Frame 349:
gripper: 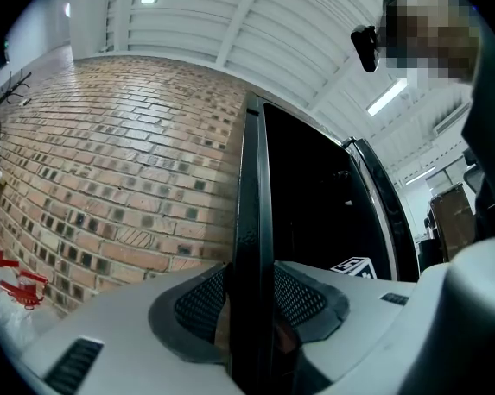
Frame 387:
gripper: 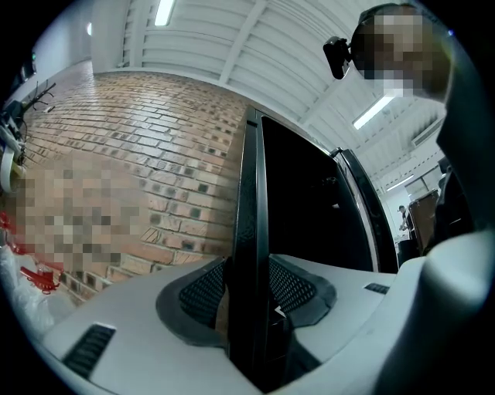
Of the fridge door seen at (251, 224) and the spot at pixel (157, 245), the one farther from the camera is the spot at pixel (157, 245).
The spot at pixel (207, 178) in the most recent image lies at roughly 0.512m from the camera.
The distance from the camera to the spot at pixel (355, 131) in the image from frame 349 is 1.884m.
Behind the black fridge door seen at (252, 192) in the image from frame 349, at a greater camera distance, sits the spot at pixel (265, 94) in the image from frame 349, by 1.059m.
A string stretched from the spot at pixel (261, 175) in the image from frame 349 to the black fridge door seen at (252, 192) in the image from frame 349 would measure 0.022m.
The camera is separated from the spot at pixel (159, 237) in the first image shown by 0.362m.
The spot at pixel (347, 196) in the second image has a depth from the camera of 0.294m.
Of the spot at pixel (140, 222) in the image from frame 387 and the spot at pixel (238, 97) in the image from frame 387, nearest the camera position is the spot at pixel (140, 222) in the image from frame 387.
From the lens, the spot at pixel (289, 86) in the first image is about 1.431m away.
